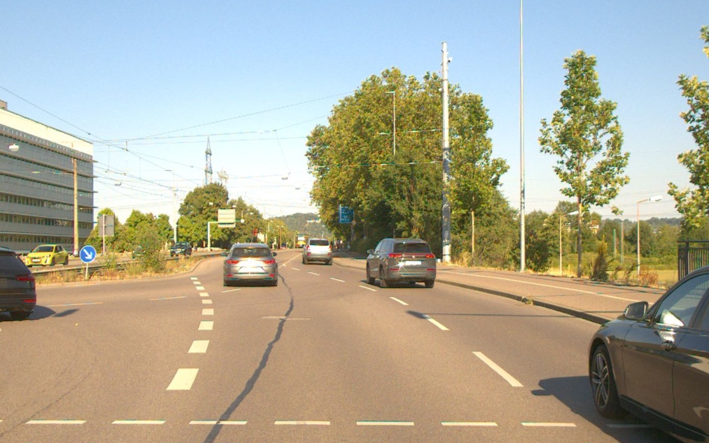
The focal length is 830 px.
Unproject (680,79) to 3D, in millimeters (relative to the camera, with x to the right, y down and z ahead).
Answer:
(8462, -3516, 21647)

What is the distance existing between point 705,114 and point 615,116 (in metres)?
10.1

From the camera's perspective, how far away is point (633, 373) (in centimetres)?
691

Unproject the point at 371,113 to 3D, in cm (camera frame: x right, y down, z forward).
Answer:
(134, -790, 6363)

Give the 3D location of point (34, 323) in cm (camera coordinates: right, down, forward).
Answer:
(-611, 186, 1568)

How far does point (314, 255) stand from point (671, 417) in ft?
156

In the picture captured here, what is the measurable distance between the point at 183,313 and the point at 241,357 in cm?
707

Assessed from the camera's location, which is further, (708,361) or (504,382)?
(504,382)

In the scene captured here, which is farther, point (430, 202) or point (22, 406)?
point (430, 202)

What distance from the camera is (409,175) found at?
192 feet

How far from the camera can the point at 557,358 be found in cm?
1116

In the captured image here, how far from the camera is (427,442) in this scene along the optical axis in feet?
20.8

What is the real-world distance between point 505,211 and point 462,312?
4576cm

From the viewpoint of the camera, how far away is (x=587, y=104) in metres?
32.0

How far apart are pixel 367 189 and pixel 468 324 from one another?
45.0m

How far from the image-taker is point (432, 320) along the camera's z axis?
16.2m

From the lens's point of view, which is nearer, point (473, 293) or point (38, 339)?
point (38, 339)

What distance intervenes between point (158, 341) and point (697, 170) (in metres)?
15.9

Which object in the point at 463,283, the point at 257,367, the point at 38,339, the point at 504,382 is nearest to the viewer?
the point at 504,382

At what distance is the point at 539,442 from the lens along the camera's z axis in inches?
252

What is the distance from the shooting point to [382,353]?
1161cm

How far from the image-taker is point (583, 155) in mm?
32306

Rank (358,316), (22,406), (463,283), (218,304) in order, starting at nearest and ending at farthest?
(22,406), (358,316), (218,304), (463,283)
